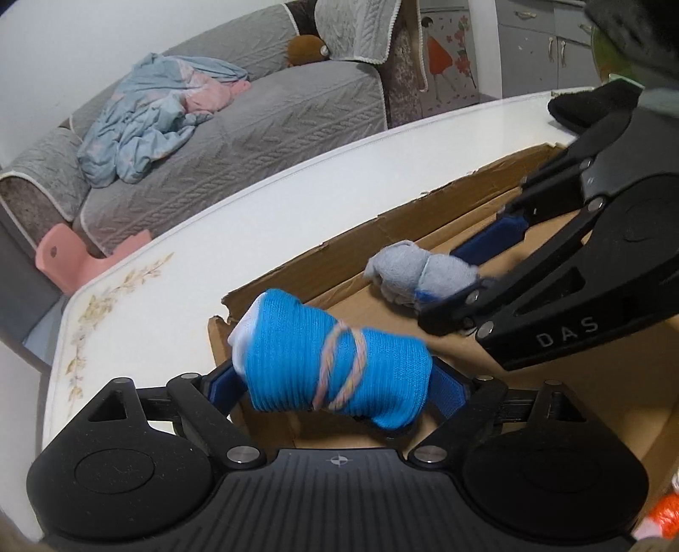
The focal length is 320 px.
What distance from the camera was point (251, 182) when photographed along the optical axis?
1000 millimetres

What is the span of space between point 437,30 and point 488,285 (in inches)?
61.03

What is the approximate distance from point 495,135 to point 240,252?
0.339 metres

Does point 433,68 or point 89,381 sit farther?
point 433,68

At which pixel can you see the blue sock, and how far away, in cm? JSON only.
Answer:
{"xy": [335, 373], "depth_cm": 11.9}

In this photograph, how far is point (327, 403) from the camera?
0.400 ft

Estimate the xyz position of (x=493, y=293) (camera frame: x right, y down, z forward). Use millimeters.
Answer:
(60, 2, 114)

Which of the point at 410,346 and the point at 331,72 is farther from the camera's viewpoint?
the point at 331,72

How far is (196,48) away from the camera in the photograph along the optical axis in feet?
3.377

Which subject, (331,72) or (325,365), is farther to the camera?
(331,72)

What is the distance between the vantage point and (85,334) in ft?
0.941

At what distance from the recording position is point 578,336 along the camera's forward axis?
0.076 metres

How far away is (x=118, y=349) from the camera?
0.257 m

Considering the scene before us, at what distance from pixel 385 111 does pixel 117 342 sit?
1142 mm

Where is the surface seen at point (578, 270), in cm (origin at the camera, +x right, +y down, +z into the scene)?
(7.1, -0.5, 7.5)

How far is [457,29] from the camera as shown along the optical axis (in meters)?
1.074

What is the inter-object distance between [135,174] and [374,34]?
911 mm

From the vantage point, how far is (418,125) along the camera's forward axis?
1.269 feet
